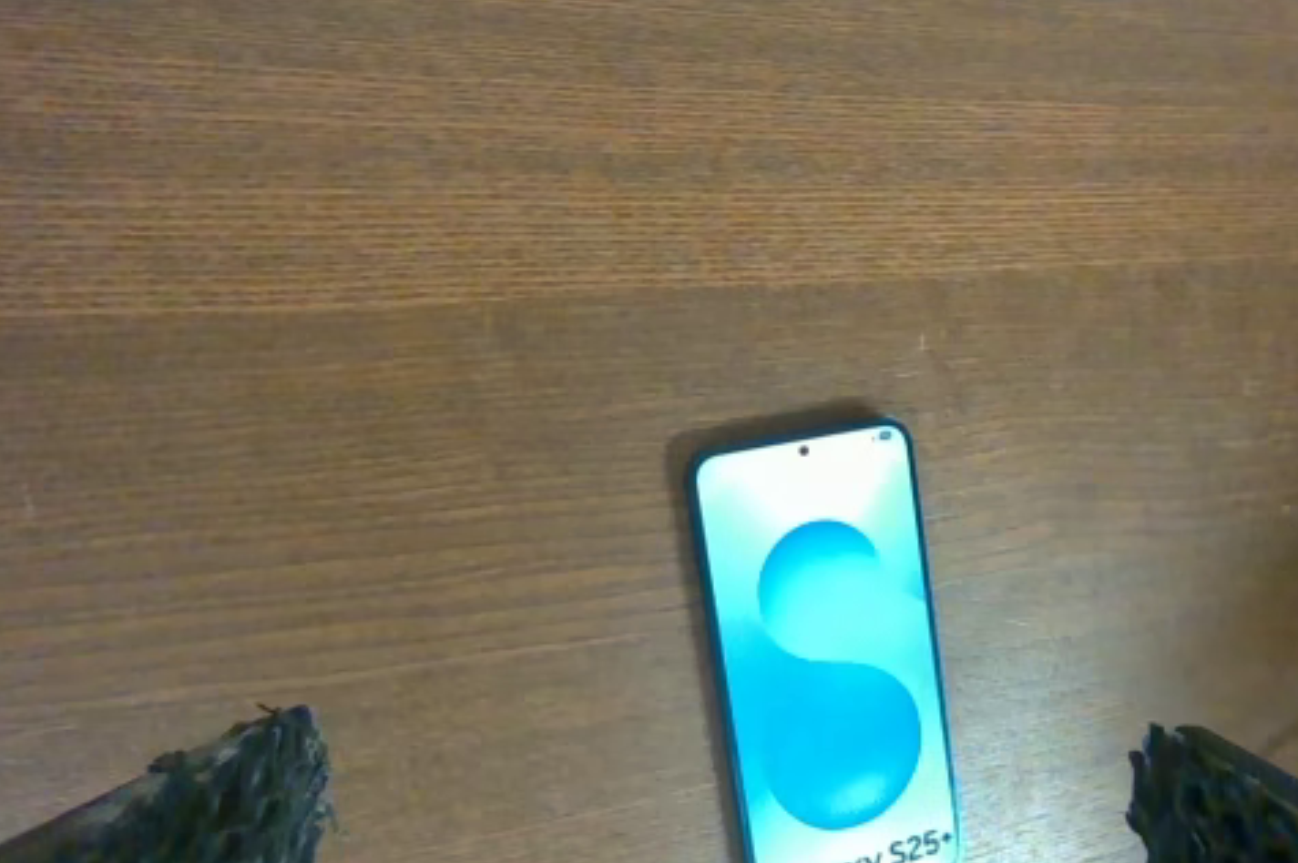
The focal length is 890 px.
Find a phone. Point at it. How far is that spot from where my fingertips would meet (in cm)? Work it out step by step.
Where the fingertips would meet: at (736, 766), depth ~ 9.5 cm
Phone: at (802, 501), depth ~ 28.3 cm
Forward = object depth - fingertip depth = 28.3 - 9.5 = 18.8 cm
Right of the fingertips ~ 1.9 cm
Down from the fingertips ~ -1.8 cm
Distance = sqrt(forward**2 + right**2 + down**2) = sqrt(18.8**2 + 1.9**2 + (-1.8)**2) = 19.0 cm
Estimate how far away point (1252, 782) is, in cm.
8.0
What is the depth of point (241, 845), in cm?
8.2
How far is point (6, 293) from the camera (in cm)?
22.2
